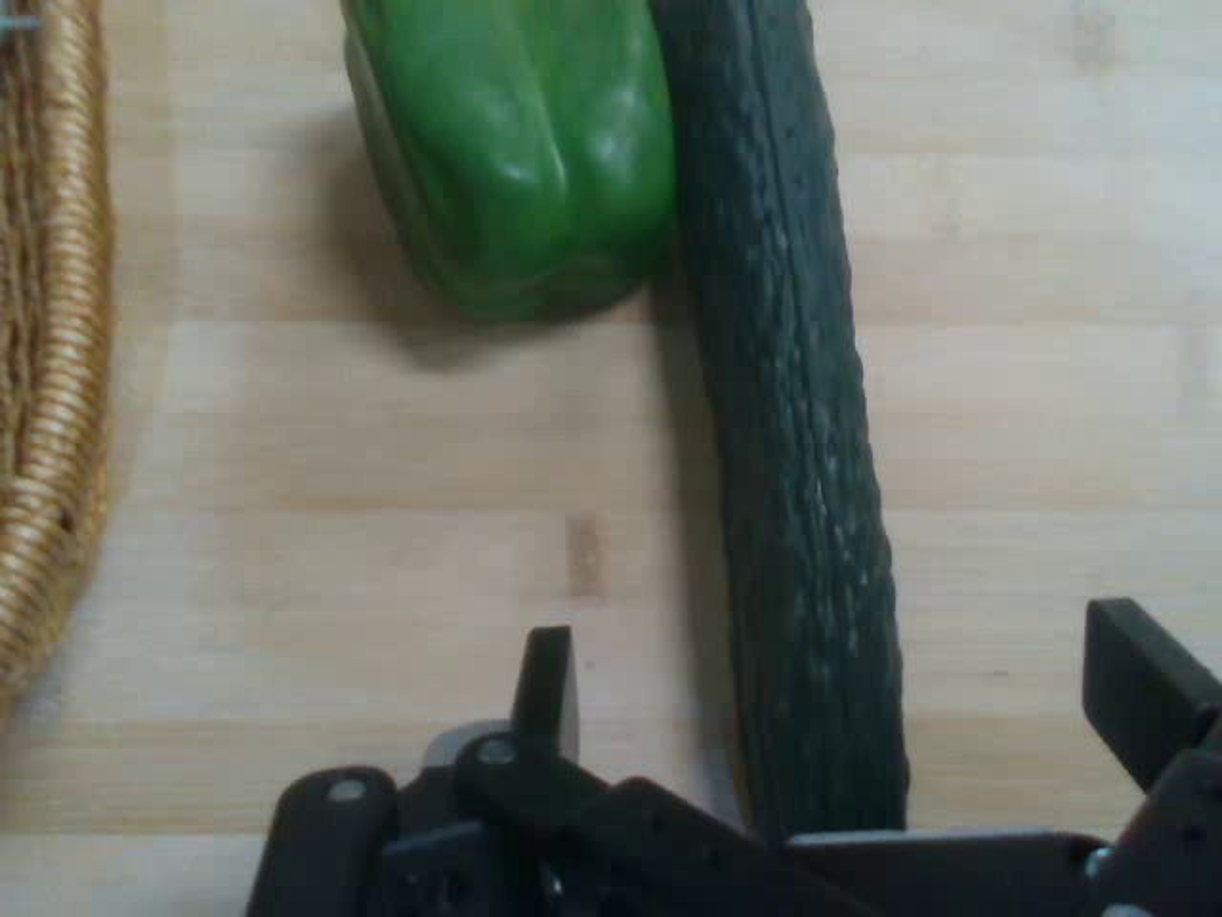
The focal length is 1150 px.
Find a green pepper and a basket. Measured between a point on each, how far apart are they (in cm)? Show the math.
Green pepper: at (516, 115), depth ~ 23.9 cm
Basket: at (58, 230), depth ~ 21.3 cm
Offset in the image plane ~ 8.6 cm
Depth offset = 23.9 - 21.3 = 2.6 cm
Straight-line distance = sqrt(offset in the image plane**2 + depth offset**2) = sqrt(8.6**2 + 2.6**2) = 9.0 cm
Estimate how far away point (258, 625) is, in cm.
26.1
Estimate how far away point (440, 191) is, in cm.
24.1
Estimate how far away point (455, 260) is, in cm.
25.0
